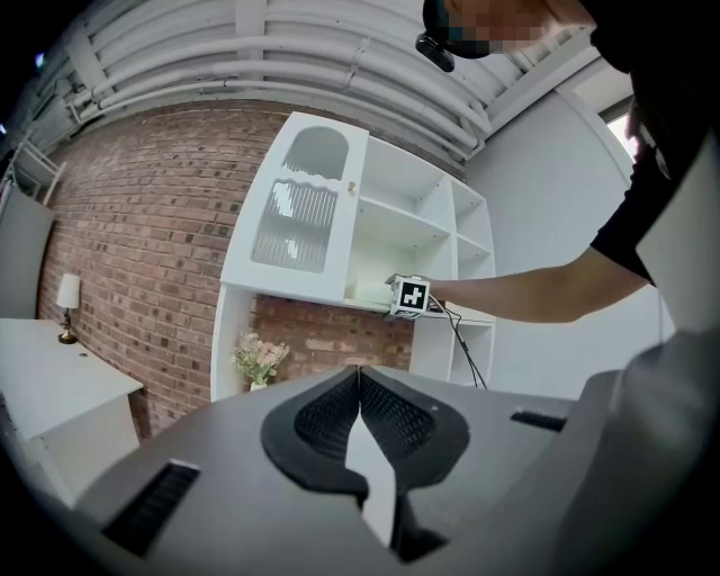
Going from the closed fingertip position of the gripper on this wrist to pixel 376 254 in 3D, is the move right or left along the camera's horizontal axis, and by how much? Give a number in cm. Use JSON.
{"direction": "right", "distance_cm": 6.5}

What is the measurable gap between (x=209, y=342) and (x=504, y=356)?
153.3cm

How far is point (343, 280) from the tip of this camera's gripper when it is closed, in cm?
31.5

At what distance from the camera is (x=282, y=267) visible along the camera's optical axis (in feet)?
1.255

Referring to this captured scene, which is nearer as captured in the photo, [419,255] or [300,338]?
[300,338]

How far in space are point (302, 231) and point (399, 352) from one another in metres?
0.715

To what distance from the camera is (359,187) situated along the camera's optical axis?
0.470 metres

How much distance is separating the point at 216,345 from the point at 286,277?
242 mm

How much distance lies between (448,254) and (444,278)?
0.094 meters

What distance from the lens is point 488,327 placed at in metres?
0.648

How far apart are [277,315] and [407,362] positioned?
672 mm

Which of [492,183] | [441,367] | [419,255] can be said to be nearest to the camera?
[441,367]

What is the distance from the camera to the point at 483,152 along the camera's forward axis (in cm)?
109.0

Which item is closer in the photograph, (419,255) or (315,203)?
(315,203)

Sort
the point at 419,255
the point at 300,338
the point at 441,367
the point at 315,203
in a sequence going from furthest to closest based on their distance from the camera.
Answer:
1. the point at 419,255
2. the point at 300,338
3. the point at 441,367
4. the point at 315,203

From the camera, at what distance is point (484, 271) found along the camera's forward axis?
0.723 metres

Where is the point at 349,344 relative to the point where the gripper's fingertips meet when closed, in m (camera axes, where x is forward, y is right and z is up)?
(0.625, -0.055, -0.210)

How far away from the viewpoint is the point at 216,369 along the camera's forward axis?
1.026ft

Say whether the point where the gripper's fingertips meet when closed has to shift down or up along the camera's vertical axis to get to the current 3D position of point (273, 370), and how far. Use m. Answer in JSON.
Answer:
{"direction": "down", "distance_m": 0.219}

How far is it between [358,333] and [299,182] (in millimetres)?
628

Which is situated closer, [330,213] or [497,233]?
[330,213]

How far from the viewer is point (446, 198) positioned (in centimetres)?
65.9

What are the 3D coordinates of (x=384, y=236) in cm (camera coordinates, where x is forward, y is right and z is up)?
(70.9, 10.5, 21.3)

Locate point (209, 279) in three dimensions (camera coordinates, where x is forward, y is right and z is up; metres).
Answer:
(0.579, -0.632, 0.028)

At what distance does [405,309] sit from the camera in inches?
13.67

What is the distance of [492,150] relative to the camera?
1.002 meters

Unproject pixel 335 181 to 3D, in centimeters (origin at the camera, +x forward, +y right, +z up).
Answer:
(44.8, -7.0, 30.6)
